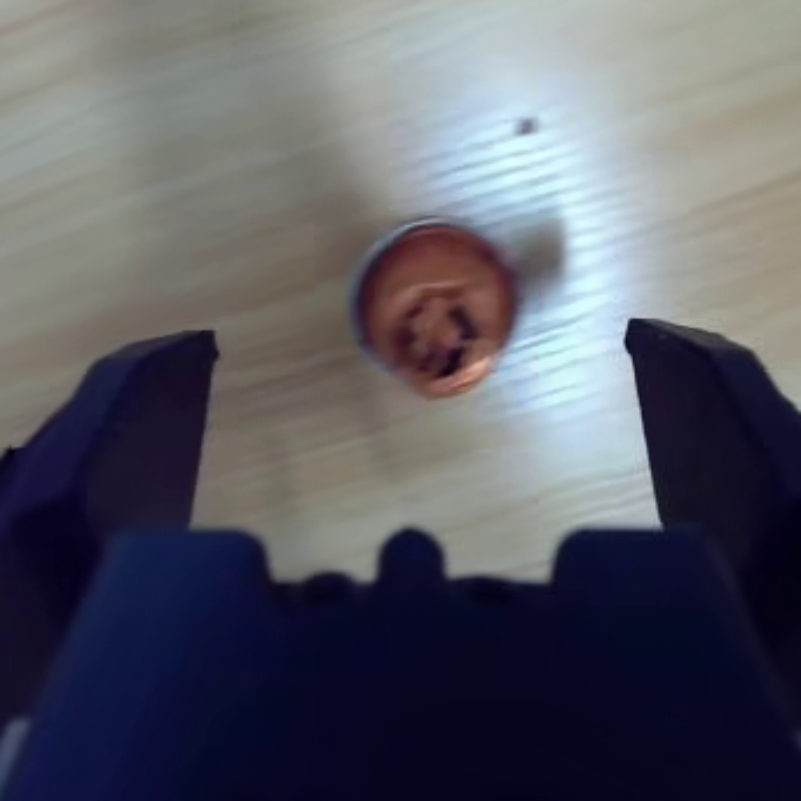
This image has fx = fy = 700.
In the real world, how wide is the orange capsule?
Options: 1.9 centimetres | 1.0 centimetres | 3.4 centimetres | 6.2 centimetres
3.4 centimetres
